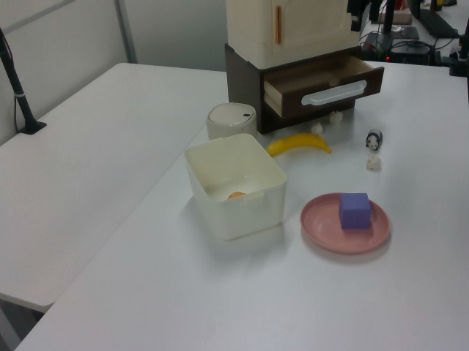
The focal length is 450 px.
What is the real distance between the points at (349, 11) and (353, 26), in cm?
4.3
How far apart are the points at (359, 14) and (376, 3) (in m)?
0.100
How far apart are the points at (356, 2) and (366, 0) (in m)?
0.035
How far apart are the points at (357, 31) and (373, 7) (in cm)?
9.7
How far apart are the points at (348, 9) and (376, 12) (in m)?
0.123
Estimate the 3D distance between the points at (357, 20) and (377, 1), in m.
0.101
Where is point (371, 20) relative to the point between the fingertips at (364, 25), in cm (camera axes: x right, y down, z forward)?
2.5, -2.3, 2.7
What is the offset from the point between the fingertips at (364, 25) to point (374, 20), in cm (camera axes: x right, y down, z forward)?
3.0, -2.2, 2.3
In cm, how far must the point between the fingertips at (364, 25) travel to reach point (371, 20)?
4.4
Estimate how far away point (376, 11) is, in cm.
106.4
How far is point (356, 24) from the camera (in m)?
1.006
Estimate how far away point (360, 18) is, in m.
1.001
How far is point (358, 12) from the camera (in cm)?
97.6
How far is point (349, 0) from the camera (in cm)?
97.3
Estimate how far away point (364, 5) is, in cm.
98.7
